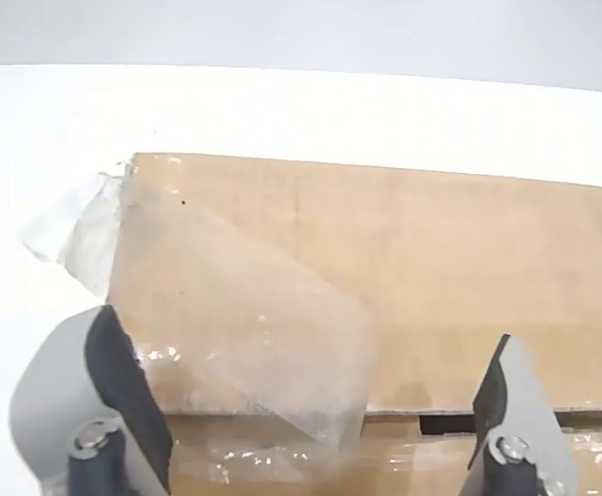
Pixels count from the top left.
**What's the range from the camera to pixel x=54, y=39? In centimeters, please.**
138 centimeters.

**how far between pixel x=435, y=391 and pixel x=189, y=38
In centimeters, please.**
154 centimeters.

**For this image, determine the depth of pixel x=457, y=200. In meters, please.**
0.20 meters.

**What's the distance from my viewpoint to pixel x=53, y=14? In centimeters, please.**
144 centimeters.

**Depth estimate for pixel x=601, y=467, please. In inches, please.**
6 inches.

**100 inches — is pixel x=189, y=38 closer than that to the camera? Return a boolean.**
True

